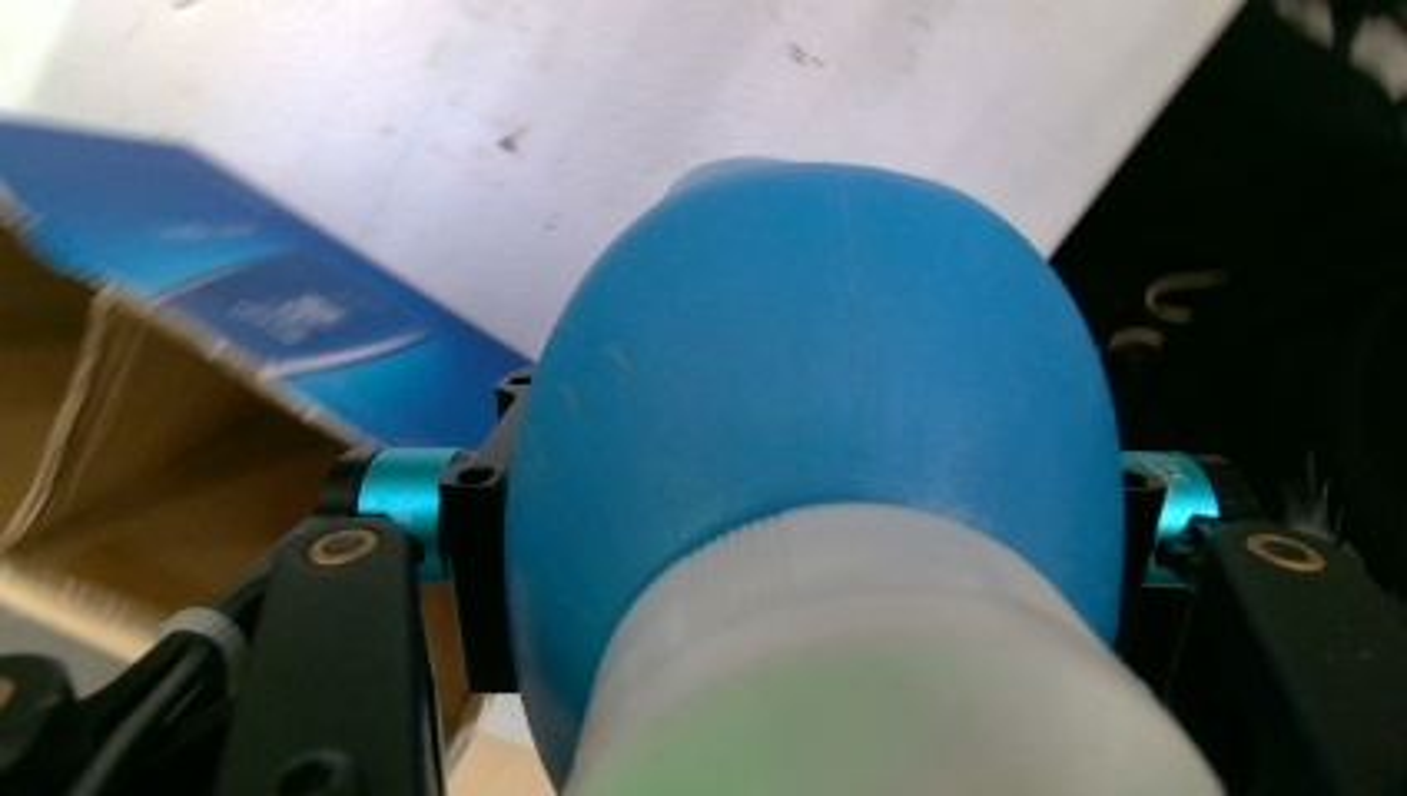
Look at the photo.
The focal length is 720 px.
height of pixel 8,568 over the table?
Roughly 0.171m.
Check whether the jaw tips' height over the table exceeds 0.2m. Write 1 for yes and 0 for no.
1.
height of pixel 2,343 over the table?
Roughly 0.070m.
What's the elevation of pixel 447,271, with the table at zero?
Roughly 0.000m.
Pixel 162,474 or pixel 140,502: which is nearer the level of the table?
Pixel 162,474.
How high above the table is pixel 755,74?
Roughly 0.000m.
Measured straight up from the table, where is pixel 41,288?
Roughly 0.047m.
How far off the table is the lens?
Roughly 0.370m.
